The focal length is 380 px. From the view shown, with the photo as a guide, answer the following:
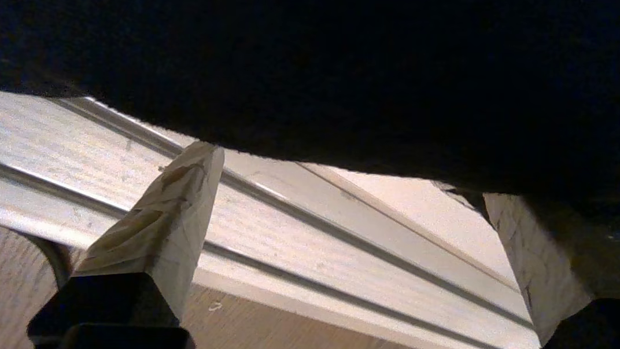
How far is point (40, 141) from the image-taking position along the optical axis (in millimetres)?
180

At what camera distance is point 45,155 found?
184 millimetres

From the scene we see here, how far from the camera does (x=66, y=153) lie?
187 mm

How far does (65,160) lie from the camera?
0.189 m

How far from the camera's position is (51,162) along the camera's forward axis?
0.186 metres

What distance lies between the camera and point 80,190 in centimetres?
18.9

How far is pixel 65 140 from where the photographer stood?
18.3 centimetres
